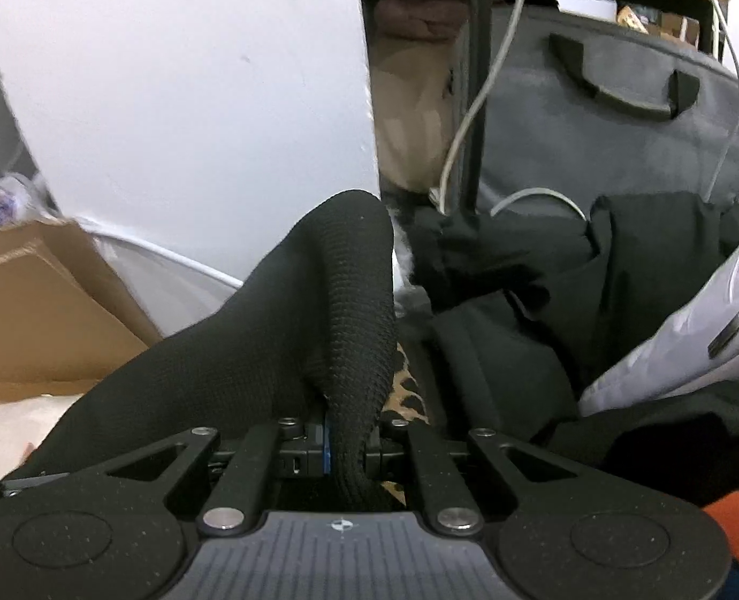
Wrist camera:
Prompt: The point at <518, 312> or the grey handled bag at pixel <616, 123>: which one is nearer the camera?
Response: The point at <518, 312> is closer to the camera.

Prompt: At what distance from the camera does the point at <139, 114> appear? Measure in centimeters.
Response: Depth: 19.1 cm.

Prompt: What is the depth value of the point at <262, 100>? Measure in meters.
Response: 0.203 m or so.

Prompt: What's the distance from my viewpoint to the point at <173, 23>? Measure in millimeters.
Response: It's roughly 158 mm from the lens.

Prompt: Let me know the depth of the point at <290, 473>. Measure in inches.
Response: Estimated at 3.5 in.

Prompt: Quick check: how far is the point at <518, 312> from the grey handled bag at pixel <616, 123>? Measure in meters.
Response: Around 0.269 m, point to point.

